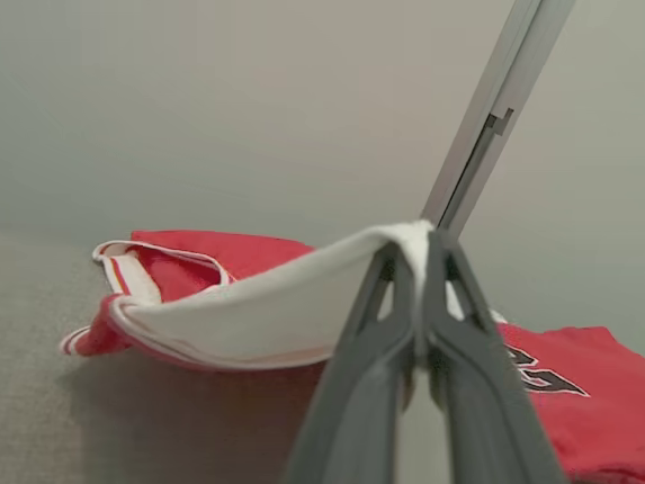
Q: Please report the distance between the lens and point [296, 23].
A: About 52 cm.
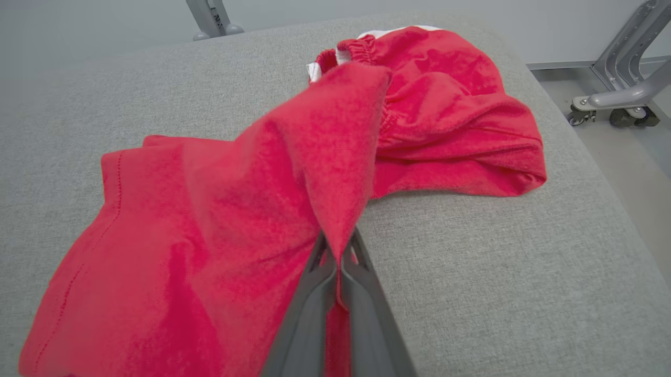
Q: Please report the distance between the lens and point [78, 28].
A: About 49 cm.
